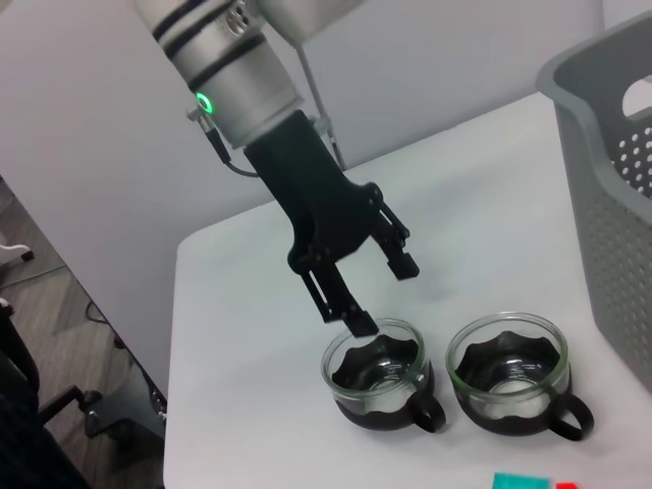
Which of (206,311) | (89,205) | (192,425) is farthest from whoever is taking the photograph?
(89,205)

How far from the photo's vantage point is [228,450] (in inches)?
18.51

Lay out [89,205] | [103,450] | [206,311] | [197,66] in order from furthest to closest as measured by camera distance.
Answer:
[103,450], [89,205], [206,311], [197,66]

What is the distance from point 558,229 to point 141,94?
0.463 m

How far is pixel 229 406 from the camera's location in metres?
0.508

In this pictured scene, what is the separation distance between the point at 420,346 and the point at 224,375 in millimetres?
198

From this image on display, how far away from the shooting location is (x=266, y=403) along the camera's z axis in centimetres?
49.5

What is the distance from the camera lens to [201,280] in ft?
2.251

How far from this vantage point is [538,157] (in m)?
0.645

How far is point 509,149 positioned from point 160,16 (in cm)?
44.2

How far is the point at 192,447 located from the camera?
0.487 meters

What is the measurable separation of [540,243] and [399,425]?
0.708ft

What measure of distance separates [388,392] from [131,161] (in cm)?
46.5

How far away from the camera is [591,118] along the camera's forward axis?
0.312 meters

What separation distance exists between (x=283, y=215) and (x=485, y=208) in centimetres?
24.7

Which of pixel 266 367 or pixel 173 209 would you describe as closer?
pixel 266 367

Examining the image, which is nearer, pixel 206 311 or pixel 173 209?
pixel 206 311

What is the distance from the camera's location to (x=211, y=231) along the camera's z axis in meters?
0.769

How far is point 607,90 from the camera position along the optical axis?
390 mm

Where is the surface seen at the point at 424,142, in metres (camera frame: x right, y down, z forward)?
(0.114, -0.131, 0.765)

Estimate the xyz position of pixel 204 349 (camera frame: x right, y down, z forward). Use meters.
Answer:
(-0.121, 0.096, 0.583)

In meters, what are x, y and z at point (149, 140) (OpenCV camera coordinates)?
(-0.213, -0.125, 0.721)

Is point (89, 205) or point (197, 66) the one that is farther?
point (89, 205)
